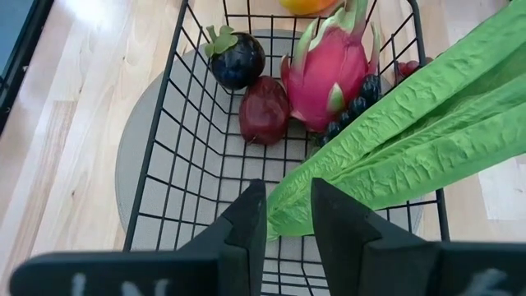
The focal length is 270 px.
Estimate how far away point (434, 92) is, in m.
0.161
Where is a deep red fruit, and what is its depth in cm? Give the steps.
Position in the image: (265, 108)
Edge pixels: (264, 76), (264, 144)
Size in pixels = 144 - 76 = 68 px
Real size ≈ 7.9 cm
Distance = focal length × real size / size in pixels = 270 × 7.9 / 68 = 31.4 cm
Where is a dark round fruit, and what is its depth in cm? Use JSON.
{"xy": [236, 60], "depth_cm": 27.9}
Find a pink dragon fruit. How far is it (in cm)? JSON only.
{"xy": [332, 70], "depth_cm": 25.0}
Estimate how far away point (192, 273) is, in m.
0.034
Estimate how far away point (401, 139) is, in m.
0.179
